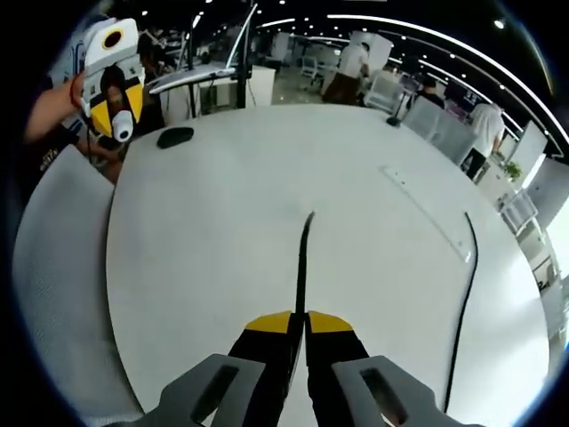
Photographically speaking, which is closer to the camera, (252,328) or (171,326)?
(252,328)

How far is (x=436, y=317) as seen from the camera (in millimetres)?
194

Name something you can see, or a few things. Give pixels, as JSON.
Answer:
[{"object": "cable", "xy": [302, 261]}]

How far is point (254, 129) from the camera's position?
446mm

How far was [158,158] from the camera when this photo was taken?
0.333 metres

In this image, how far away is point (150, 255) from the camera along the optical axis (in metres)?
0.201

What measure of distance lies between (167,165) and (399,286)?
47.0 centimetres

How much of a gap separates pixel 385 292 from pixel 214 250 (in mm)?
230

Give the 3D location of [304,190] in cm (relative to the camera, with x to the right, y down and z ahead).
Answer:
(2.1, -5.2, 31.5)

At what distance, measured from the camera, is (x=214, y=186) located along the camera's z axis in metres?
0.296

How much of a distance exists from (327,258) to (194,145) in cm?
38.1

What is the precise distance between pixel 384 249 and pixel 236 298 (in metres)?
0.218

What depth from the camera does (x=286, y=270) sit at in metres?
0.222

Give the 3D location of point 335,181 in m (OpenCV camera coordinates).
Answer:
(0.082, -0.075, 0.345)

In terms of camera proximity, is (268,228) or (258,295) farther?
(268,228)

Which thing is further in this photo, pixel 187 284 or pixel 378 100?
pixel 378 100

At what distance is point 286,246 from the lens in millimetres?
243

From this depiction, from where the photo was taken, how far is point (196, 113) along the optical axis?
4.089 feet
